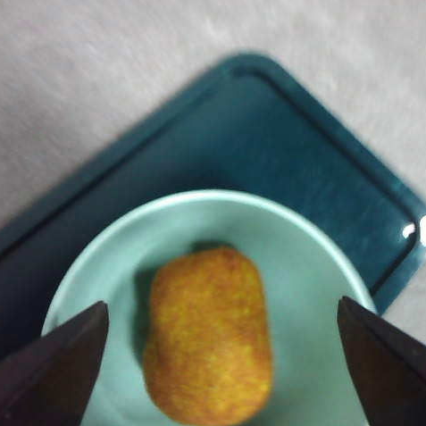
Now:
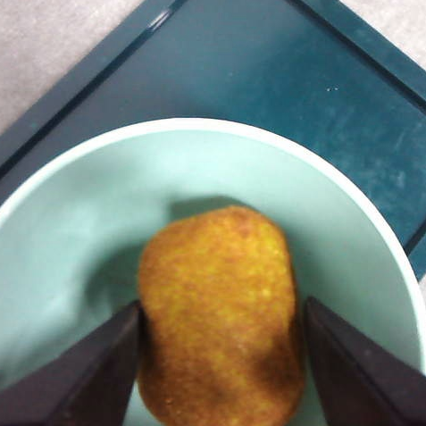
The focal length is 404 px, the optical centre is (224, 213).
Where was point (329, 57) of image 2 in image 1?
[315, 146]
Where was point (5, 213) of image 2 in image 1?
[93, 245]
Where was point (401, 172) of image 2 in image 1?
[365, 237]
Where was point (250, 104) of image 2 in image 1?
[255, 175]
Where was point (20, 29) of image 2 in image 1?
[79, 100]
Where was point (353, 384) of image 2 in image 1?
on the gripper
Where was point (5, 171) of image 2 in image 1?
[60, 210]
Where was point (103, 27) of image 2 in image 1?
[145, 105]
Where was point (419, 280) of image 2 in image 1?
hidden
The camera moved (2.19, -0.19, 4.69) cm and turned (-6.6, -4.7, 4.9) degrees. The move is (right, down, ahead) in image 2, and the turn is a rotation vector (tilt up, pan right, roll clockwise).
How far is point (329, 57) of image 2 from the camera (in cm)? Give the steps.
Same point in image 1: (315, 146)
Lens distortion: small
With the camera's turn undone = (315, 146) rotated by (6.6, 4.7, -4.9) degrees = (345, 86)
Parallax in y = 86 - 57 = 29 px
Pixels from centre = 86 - 213 = -127 px
Depth = (focal length * move down - pixels from centre * move ahead) / parallax = (404 * (-0.19) - (-127) * 4.69) / 29 = (-76.76 - (-595.63)) / 29 = 518.87 / 29 = 17.9 cm
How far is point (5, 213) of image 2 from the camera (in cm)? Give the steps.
Same point in image 1: (93, 245)
Lens distortion: small
With the camera's turn undone = (93, 245) rotated by (6.6, 4.7, -4.9) degrees = (130, 208)
Parallax in x = 130 - 5 = 125 px
Pixels from centre = 130 - 224 = -94 px
Depth = (focal length * move right - pixels from centre * move ahead) / parallax = (404 * 2.19 - (-94) * 4.69) / 125 = (884.76 - (-440.86)) / 125 = 1325.62 / 125 = 10.6 cm
